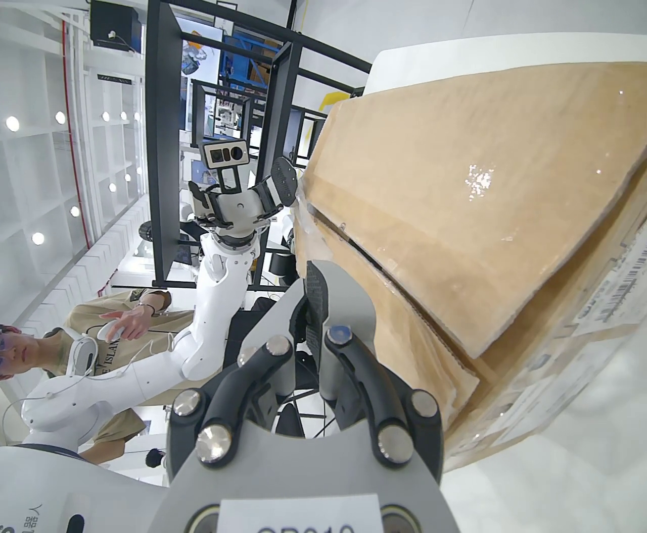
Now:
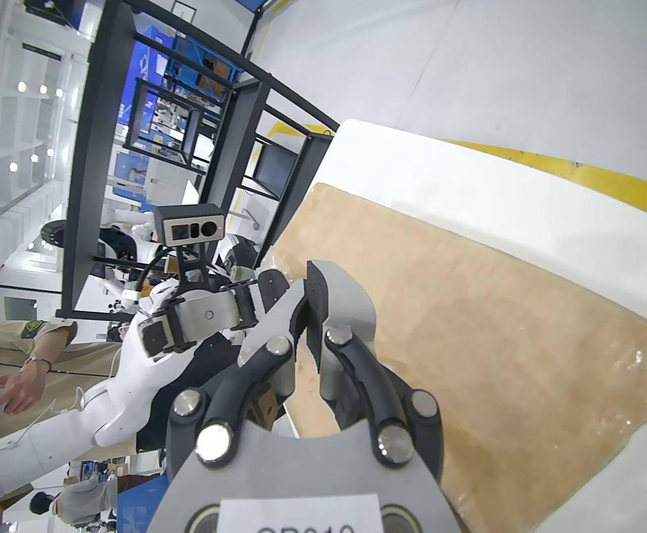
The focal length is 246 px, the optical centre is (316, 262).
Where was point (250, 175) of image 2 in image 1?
[305, 155]
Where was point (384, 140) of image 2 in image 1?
[412, 63]
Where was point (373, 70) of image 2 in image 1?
[416, 14]
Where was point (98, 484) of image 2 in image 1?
hidden
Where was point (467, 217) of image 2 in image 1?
hidden
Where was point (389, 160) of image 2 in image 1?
[419, 82]
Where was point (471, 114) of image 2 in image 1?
[534, 32]
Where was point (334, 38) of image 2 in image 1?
out of view
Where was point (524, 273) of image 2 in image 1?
[492, 78]
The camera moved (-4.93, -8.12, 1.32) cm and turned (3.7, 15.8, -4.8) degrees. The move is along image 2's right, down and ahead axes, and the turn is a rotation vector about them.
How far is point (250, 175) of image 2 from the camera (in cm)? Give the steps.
Match in image 1: (305, 155)
Lens distortion: small
With the camera's turn undone = (305, 155) rotated by (-3.7, -15.8, 4.8) degrees = (244, 166)
Disparity in y = 166 - 175 = -9 px, too small to triangulate
Depth ≈ 193.9 cm
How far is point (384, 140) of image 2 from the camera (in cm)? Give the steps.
Match in image 1: (412, 63)
Lens distortion: too large to triangulate
Depth ≈ 44.4 cm
